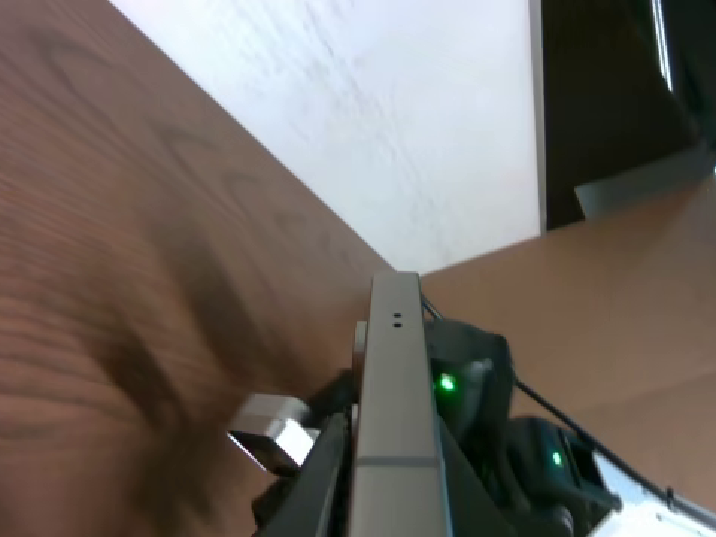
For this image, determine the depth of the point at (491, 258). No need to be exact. roughly 1200mm
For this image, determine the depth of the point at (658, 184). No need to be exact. roughly 1079mm
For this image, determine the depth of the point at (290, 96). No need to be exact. roughly 570mm
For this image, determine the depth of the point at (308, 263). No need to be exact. roughly 662mm
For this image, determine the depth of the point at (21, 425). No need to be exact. roughly 245mm
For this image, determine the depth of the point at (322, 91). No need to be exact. roughly 575mm
